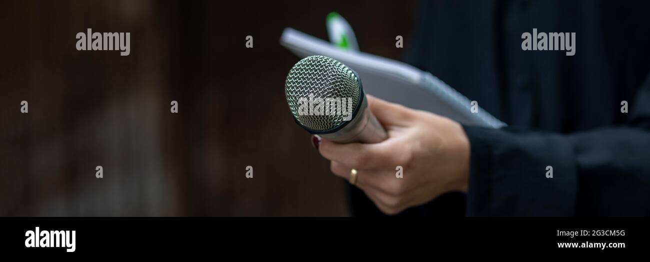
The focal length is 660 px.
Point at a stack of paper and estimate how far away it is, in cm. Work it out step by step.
Location: (395, 80)
Opposite edges: (282, 34), (502, 125)
Size in the image = sqrt((502 - 282)^2 + (125 - 34)^2) = 238 px
Real size: about 20.1 cm
Distance from the camera = focal length * real size / size in the image = 660 * 20.1 / 238 = 55.7 cm
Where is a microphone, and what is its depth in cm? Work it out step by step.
Location: (330, 101)
Opposite edges: (292, 67), (379, 141)
Size in the image = sqrt((379 - 292)^2 + (141 - 67)^2) = 114 px
Real size: about 7.3 cm
Distance from the camera = focal length * real size / size in the image = 660 * 7.3 / 114 = 42.3 cm
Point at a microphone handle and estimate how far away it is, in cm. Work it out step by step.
Location: (360, 128)
Opposite edges: (322, 137), (379, 123)
Size in the image = sqrt((379 - 322)^2 + (137 - 123)^2) = 59 px
Real size: about 4.2 cm
Distance from the camera = focal length * real size / size in the image = 660 * 4.2 / 59 = 47.0 cm
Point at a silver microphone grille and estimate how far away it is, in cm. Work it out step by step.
Location: (321, 87)
Opposite edges: (291, 111), (348, 67)
Size in the image = sqrt((348 - 291)^2 + (111 - 67)^2) = 72 px
Real size: about 4.6 cm
Distance from the camera = focal length * real size / size in the image = 660 * 4.6 / 72 = 42.2 cm
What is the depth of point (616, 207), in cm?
58.2
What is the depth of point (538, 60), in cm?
71.6
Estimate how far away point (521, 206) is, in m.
0.56
